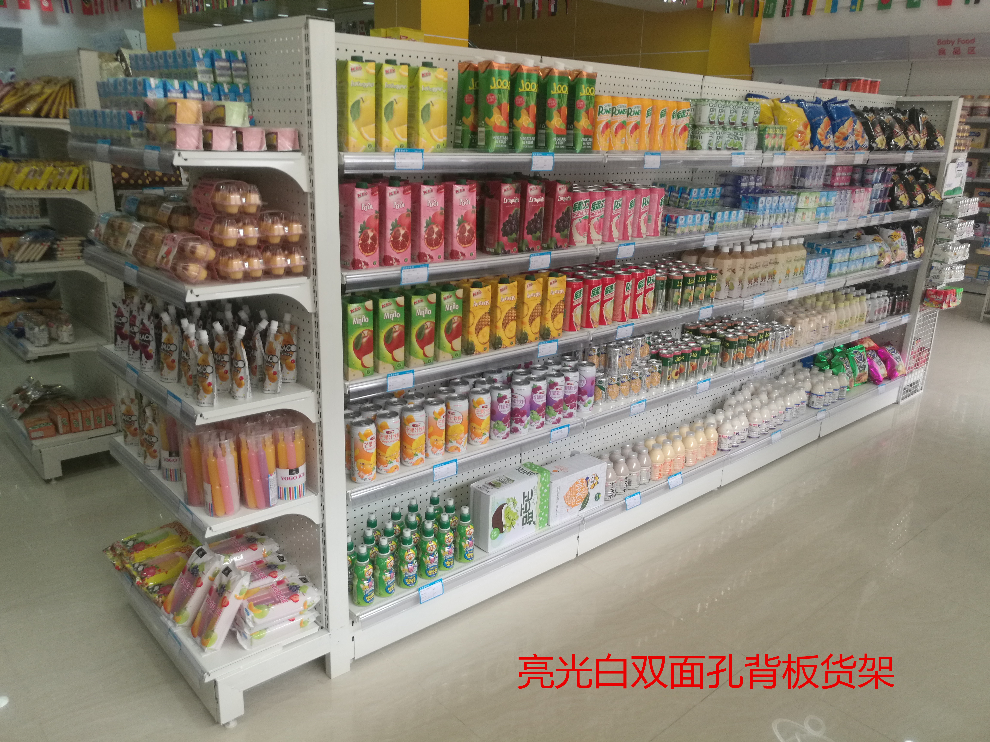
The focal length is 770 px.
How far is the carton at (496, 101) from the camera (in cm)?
210.4
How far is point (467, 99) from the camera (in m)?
2.121
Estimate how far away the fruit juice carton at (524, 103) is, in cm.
217.2
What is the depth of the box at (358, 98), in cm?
184.4
